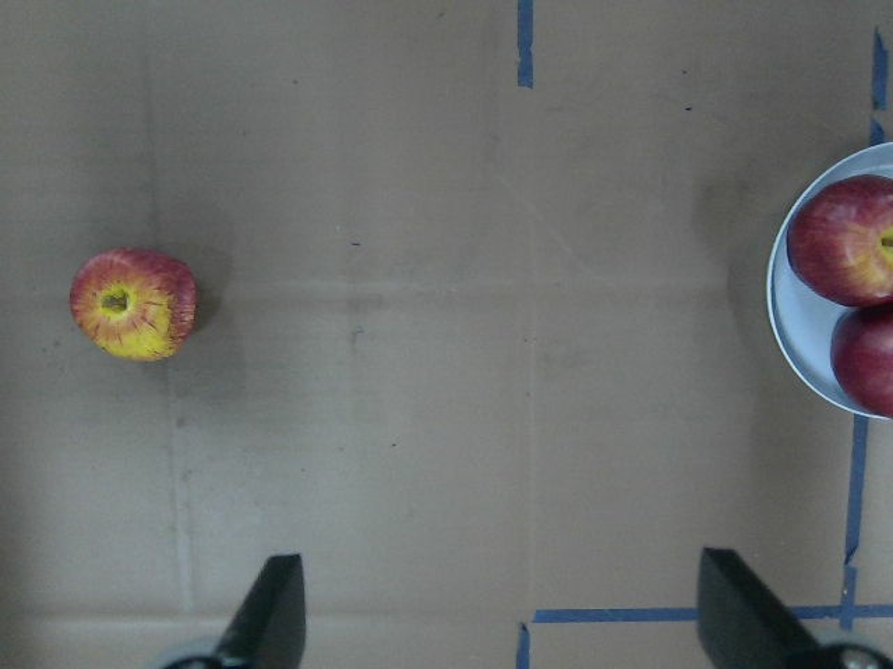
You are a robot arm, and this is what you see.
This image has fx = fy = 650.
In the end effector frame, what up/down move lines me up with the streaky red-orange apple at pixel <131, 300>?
5.6 centimeters up relative to the gripper axis.
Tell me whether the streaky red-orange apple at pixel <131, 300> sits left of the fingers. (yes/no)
Yes.
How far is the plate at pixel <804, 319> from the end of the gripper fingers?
Something like 36.3 centimeters.
